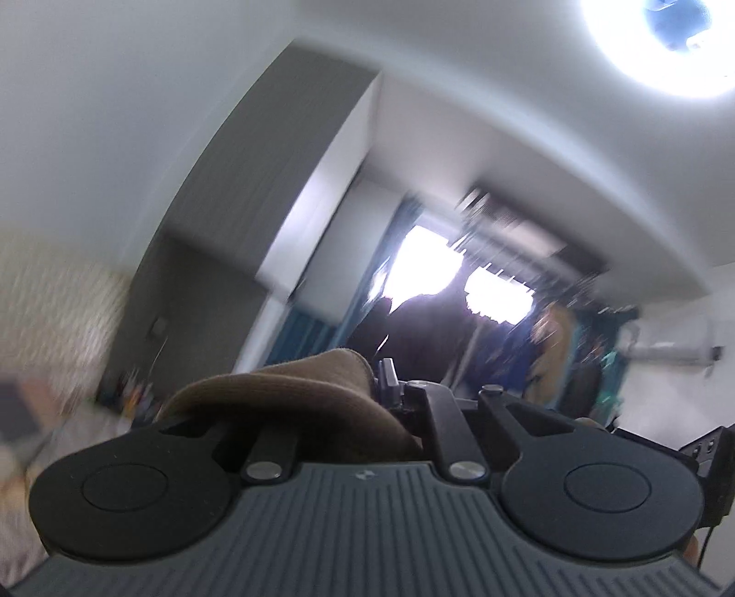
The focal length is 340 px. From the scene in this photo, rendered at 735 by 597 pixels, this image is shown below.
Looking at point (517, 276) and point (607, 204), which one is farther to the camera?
point (517, 276)

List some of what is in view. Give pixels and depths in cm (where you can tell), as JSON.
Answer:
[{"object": "ceiling lamp", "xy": [665, 41]}, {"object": "brown knitted garment", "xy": [294, 394]}, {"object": "rack", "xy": [528, 223], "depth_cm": 222.7}, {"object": "quilted headboard", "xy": [50, 299]}]

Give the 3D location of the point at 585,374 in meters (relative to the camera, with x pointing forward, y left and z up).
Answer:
(1.841, -1.377, -0.552)

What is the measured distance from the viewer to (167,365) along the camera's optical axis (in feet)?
5.380

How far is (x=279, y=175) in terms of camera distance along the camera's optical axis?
148.5cm

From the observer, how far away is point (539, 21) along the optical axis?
1.094m

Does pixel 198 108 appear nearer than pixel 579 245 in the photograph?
Yes

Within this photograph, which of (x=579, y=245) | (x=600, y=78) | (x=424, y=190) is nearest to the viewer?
(x=600, y=78)

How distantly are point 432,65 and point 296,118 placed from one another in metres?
0.836

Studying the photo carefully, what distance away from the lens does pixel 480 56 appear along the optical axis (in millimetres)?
1454

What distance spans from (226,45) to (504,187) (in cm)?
186.4

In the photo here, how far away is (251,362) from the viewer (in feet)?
6.566

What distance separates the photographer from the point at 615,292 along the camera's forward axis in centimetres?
239.2

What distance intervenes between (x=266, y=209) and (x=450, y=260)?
1530mm

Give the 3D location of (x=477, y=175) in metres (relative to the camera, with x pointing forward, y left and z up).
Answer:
(2.151, -0.721, 0.759)

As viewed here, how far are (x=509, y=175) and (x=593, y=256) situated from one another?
964mm

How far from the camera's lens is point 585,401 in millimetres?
1734

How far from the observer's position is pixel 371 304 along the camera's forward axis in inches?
97.99
